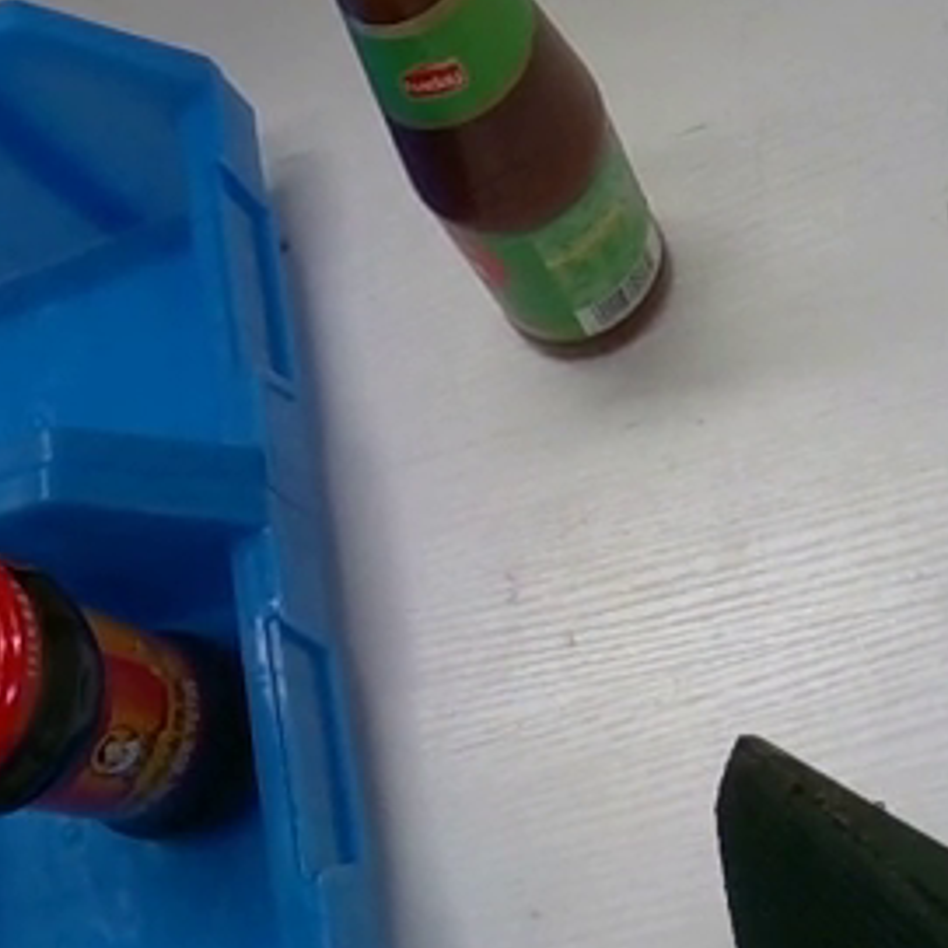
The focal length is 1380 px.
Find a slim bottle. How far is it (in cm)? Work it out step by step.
Location: (491, 106)
Opposite edges: (387, 115), (557, 32)
Span in the image = √((557 - 387)² + (115 - 32)²) = 189 px
Actual span ≈ 4.3 cm
Distance = focal length · actual span / span in the image = 1380 · 4.3 / 189 = 31.4 cm
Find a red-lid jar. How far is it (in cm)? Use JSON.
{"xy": [19, 697], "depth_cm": 31.8}
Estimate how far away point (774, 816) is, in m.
0.13
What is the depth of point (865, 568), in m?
0.38
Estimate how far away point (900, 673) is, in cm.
36.9
